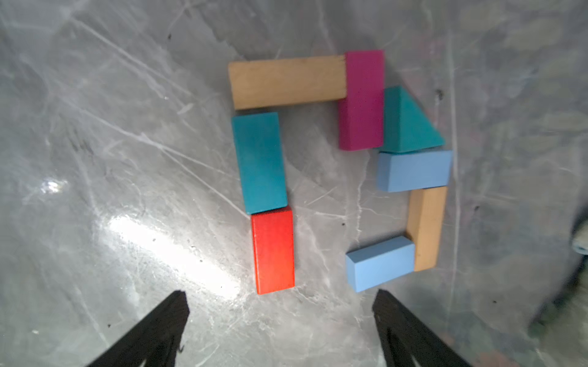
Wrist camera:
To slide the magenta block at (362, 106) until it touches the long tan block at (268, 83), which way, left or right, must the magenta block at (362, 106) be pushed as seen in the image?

Left.

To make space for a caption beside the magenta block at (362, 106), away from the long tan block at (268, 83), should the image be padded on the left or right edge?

Right.

